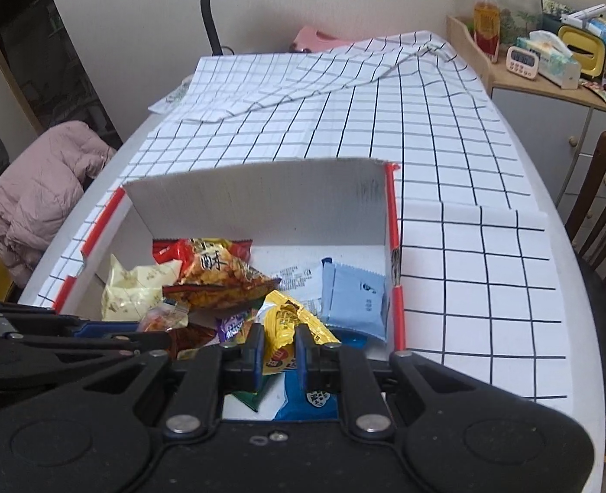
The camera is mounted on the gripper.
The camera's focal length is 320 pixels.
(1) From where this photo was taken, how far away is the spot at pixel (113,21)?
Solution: It's about 29.9 in away.
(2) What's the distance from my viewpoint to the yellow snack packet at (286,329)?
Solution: Maybe 5.4 in.
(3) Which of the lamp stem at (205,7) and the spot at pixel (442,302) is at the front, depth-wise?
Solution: The spot at pixel (442,302) is nearer the lens.
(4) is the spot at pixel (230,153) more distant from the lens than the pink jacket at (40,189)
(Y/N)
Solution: N
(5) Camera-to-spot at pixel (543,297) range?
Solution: Roughly 10.3 in from the viewpoint.
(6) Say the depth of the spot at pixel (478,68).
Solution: I'd say 21.5 in.
